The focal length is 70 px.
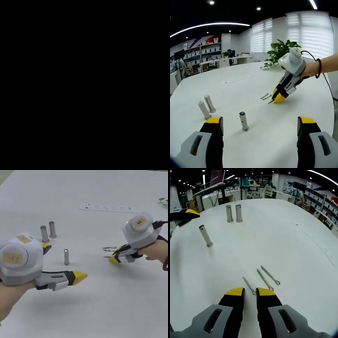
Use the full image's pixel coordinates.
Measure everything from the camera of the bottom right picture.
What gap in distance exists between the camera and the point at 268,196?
2.690m

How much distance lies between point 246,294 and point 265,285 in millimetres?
38

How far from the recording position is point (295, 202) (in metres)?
2.579

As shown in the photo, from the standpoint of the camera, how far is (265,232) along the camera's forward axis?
221 millimetres

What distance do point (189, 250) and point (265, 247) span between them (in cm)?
22.3

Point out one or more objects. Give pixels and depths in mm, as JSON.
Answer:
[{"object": "bench", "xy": [290, 233], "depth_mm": 233}]

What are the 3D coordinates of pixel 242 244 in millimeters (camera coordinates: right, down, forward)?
(-28, -24, 183)

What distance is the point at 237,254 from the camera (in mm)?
164

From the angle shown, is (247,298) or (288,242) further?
(288,242)

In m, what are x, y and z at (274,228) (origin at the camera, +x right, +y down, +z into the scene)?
(0.069, -0.085, 0.236)

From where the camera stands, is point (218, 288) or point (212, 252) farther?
point (212, 252)

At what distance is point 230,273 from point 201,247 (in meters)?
0.121

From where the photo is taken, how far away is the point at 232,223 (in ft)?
0.795

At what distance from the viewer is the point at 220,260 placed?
151mm

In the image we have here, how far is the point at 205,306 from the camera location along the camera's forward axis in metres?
0.088

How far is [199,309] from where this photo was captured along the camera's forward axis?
8.1 centimetres

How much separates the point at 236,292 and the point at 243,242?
131 mm

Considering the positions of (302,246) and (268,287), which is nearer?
(268,287)
